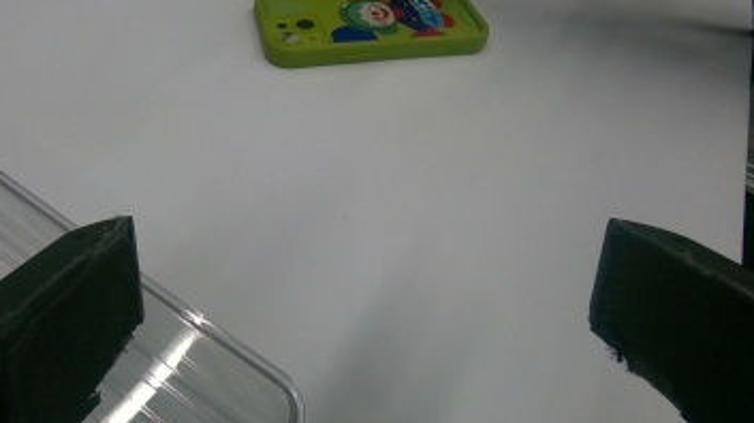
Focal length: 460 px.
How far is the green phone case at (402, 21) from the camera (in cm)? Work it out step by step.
Actual size: about 14.9 cm
Edges: (260, 29), (482, 17)
Size in pixels = sqrt((482 - 260)^2 + (29 - 17)^2) = 222 px
Distance = focal length * actual size / size in pixels = 460 * 14.9 / 222 = 30.9 cm
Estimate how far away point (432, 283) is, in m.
0.198
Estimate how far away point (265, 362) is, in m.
0.171
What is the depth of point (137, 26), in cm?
29.6
